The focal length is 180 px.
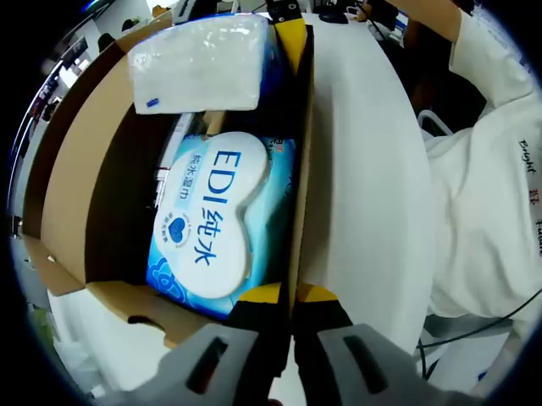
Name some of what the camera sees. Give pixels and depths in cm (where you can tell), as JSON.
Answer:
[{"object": "open cardboard shoe box", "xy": [80, 169]}, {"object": "light-blue EDI wet-wipe pack", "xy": [212, 224], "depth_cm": 10.5}, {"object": "white table", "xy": [364, 169], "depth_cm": 17.6}, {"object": "slim bottle", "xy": [167, 161], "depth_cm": 15.0}]

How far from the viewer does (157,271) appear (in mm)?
108

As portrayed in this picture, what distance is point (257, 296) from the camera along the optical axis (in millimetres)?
87

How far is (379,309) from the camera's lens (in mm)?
143

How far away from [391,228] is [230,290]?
0.535ft

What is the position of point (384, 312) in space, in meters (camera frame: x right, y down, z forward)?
(0.110, 0.112, 0.141)

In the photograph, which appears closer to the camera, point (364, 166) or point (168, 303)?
point (168, 303)

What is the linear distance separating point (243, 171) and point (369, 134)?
16.6 centimetres

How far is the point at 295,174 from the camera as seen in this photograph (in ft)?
0.425

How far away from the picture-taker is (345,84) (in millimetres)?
209

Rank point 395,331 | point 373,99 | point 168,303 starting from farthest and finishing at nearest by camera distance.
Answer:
point 373,99
point 395,331
point 168,303

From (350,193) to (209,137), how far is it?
14.1 cm

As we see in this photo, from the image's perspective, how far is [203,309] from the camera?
102 millimetres

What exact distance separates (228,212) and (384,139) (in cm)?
20.1

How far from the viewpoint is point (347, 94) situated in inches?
7.99

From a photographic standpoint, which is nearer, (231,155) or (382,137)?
(231,155)

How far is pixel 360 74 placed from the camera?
0.713 feet

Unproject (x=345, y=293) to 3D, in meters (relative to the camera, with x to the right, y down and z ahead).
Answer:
(0.063, 0.083, 0.149)
